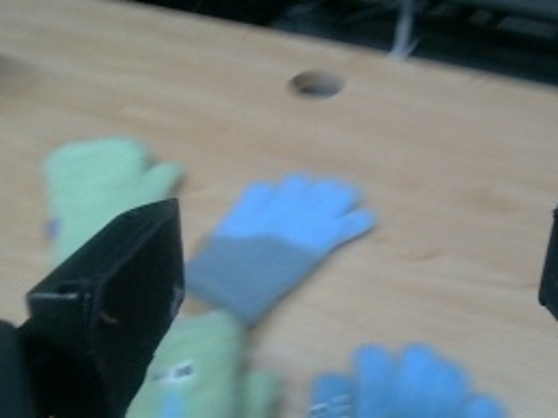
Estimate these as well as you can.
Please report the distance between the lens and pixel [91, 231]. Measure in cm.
approximately 28.8 cm
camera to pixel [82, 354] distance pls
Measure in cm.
approximately 6.6 cm
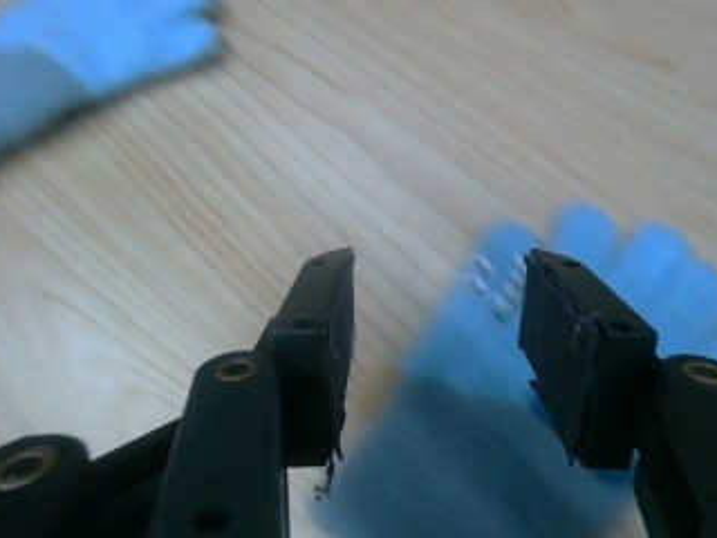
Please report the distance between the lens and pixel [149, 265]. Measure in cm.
approximately 16.9 cm
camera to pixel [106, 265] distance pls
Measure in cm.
approximately 17.0 cm
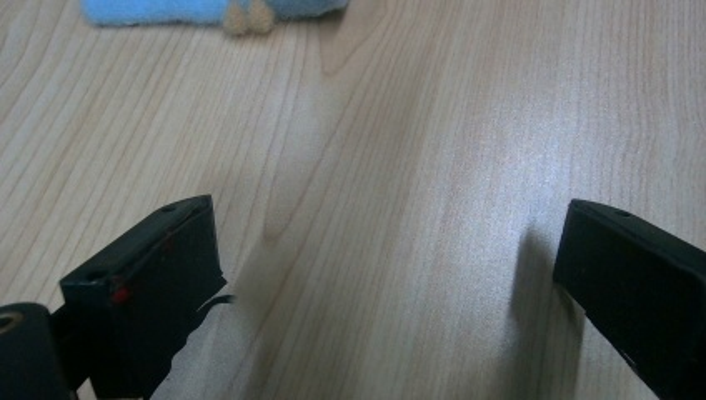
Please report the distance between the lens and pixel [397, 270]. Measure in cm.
approximately 10.3 cm
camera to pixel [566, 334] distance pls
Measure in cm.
approximately 9.5 cm
